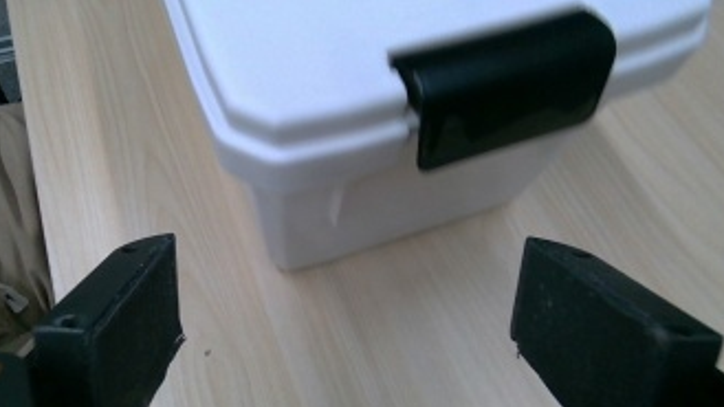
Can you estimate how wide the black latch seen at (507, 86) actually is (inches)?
1.4 inches

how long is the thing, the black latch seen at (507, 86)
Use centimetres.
6.3 centimetres

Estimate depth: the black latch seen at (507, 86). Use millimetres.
141 millimetres

